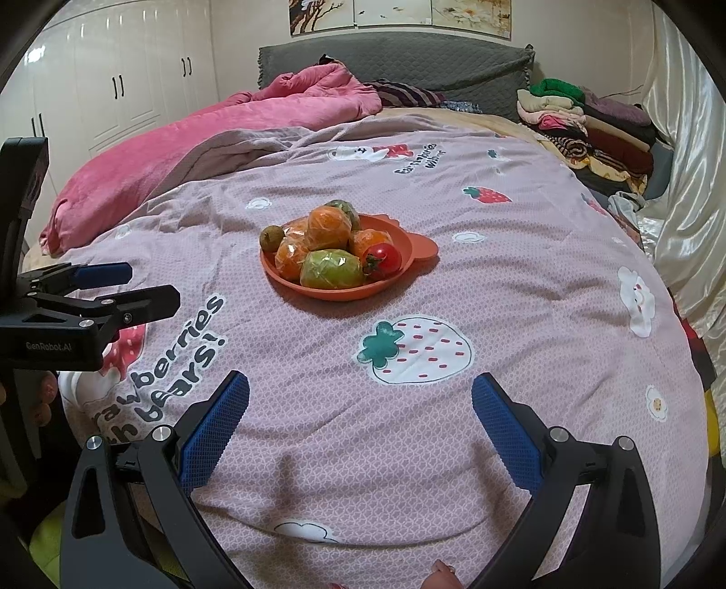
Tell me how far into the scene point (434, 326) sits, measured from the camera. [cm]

Approximately 19.4 centimeters.

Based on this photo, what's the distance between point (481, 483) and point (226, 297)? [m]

It comes to 0.241 meters.

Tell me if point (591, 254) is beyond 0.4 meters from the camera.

nope

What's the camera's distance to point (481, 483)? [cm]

Looks like 11.3 centimeters.

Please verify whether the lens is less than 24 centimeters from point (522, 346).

yep

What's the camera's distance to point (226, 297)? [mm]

Close to 231 millimeters.

